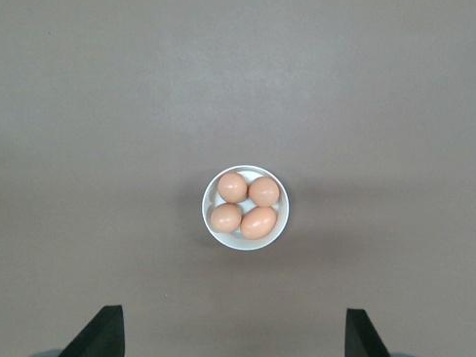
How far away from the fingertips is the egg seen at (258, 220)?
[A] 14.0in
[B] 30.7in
A
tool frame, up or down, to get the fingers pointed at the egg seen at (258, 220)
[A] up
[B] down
B
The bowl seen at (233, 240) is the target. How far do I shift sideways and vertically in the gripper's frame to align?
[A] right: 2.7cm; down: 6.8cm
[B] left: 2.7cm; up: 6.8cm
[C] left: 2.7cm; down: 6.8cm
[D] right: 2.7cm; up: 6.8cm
C
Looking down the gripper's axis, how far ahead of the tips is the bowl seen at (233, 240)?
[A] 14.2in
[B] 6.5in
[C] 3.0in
A
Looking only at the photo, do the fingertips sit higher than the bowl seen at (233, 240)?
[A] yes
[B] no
B
